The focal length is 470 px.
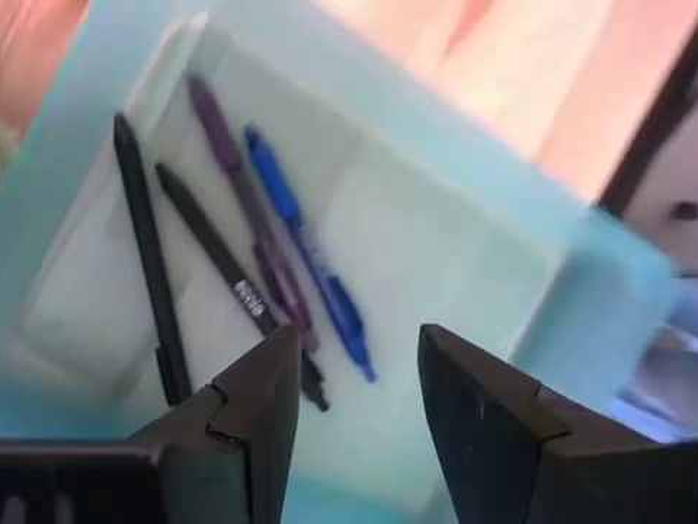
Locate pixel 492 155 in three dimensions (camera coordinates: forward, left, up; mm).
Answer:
(256, -76, 57)

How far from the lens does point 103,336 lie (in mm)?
212

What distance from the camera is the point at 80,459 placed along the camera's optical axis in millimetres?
33

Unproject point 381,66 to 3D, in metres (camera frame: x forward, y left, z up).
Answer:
(0.230, -0.016, 0.095)

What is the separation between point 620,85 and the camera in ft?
0.888

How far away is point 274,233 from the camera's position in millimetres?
226

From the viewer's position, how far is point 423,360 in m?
0.102

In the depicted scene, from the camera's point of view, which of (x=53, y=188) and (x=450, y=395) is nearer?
(x=450, y=395)

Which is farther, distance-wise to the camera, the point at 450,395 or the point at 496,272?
the point at 496,272

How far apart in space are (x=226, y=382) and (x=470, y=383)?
0.132 ft

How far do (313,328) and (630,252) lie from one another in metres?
0.189

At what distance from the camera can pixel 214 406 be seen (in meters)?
0.066

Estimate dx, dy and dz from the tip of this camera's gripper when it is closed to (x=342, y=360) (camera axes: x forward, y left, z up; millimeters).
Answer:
(139, 8, -32)

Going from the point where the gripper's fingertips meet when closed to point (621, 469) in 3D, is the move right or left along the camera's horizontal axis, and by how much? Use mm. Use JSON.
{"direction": "right", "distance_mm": 23}

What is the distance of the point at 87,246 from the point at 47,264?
0.062 ft

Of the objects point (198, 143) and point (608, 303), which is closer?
point (198, 143)

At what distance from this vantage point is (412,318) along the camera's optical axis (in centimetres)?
25.7

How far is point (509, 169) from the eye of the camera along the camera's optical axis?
26.1 centimetres

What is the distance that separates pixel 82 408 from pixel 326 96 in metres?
0.187

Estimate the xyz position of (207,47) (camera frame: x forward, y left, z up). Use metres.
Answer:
(0.205, 0.063, 0.095)

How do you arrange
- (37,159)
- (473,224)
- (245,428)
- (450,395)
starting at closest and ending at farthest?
(245,428), (450,395), (37,159), (473,224)

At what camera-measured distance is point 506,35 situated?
245mm

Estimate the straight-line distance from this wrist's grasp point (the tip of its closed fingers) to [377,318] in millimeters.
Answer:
142

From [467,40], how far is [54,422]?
0.273 m

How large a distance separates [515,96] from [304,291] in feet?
0.497

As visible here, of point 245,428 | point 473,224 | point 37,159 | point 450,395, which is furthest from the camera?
point 473,224

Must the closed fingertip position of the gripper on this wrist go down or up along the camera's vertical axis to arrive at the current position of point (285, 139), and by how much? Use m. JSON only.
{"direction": "up", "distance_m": 0.078}
